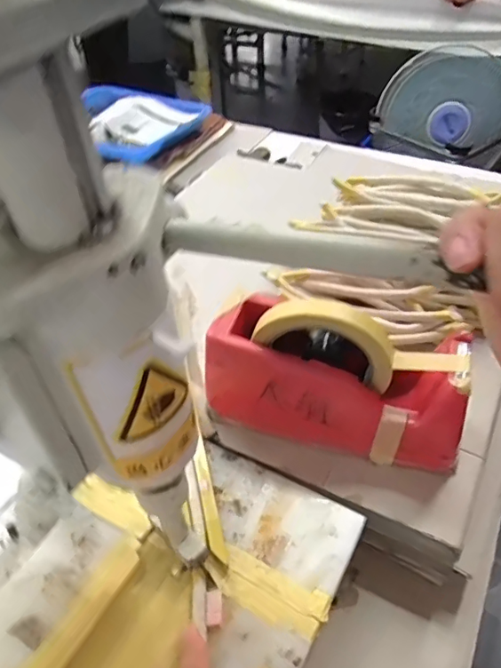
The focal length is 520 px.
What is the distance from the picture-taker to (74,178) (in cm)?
15.7

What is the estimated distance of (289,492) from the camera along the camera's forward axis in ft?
1.30

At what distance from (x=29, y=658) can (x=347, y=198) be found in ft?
1.63

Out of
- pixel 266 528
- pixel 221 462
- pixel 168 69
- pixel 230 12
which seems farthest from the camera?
pixel 168 69

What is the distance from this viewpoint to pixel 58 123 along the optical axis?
145 mm

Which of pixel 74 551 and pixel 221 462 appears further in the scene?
pixel 221 462

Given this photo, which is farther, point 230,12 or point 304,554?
point 230,12

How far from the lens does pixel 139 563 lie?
0.36 m

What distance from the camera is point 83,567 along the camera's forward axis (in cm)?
36.5

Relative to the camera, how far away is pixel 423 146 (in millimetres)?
1562

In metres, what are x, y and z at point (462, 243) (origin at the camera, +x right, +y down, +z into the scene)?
(0.079, -0.034, 0.193)

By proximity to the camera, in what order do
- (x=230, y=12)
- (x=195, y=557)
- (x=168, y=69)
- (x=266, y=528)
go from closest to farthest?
1. (x=195, y=557)
2. (x=266, y=528)
3. (x=230, y=12)
4. (x=168, y=69)

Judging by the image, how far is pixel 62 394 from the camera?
0.645ft

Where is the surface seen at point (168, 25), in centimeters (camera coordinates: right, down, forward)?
(-28.7, -107.7, 181.1)

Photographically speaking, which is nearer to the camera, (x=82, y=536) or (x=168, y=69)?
(x=82, y=536)

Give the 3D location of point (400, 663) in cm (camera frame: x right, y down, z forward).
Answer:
(10.6, 23.4, 36.9)

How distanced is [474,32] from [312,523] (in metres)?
1.76

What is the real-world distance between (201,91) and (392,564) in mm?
2080

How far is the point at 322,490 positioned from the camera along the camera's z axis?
396 millimetres

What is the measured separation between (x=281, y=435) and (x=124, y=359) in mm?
247

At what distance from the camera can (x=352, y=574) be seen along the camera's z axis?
409 mm

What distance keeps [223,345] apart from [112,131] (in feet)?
2.05

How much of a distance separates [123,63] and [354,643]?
2013 mm
